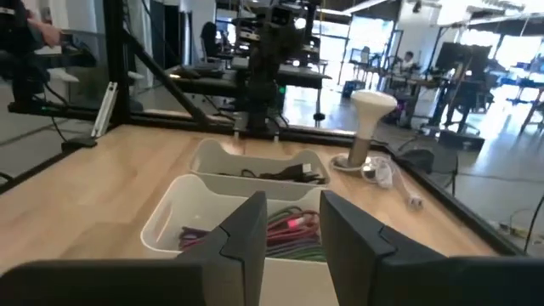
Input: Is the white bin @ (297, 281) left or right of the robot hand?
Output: Hmm, right.
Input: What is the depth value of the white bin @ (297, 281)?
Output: Roughly 9.1 inches.
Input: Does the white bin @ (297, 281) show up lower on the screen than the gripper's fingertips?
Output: Yes.
